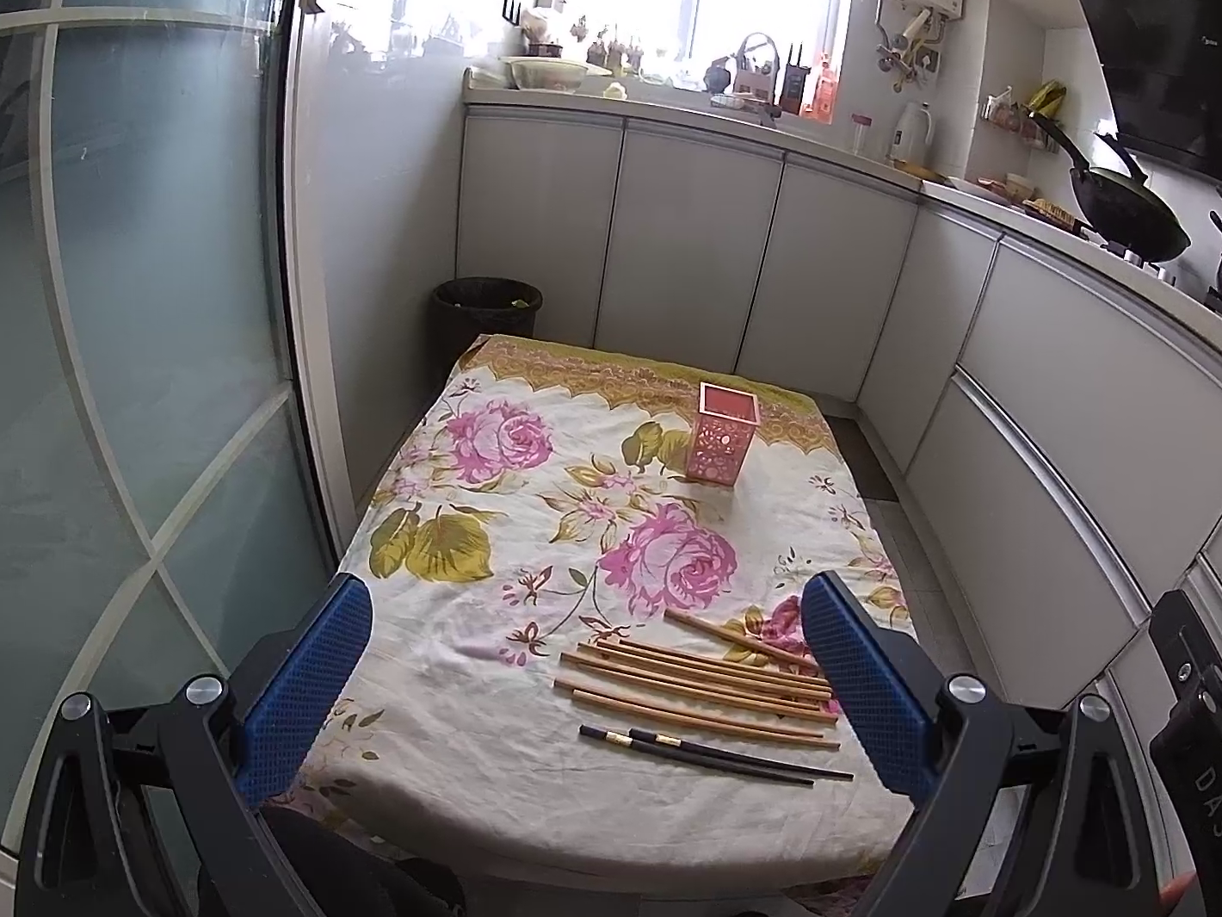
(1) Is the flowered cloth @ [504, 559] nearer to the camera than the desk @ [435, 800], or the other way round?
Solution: the desk
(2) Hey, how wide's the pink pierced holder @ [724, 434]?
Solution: 7.6 cm
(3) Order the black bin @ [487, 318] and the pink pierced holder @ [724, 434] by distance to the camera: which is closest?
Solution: the pink pierced holder
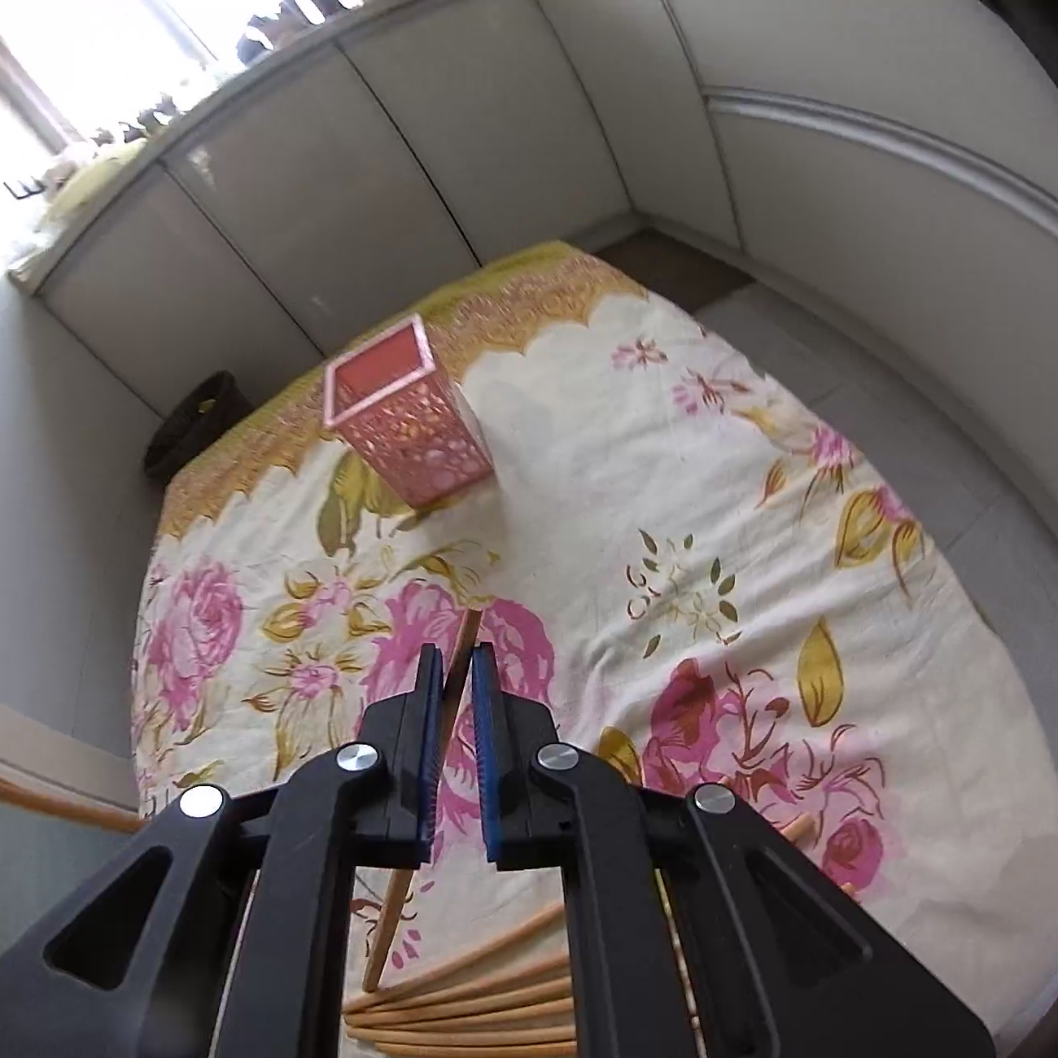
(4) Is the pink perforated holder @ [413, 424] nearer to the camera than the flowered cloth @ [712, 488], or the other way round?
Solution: the flowered cloth
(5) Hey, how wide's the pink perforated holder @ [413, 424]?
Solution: 7.6 cm
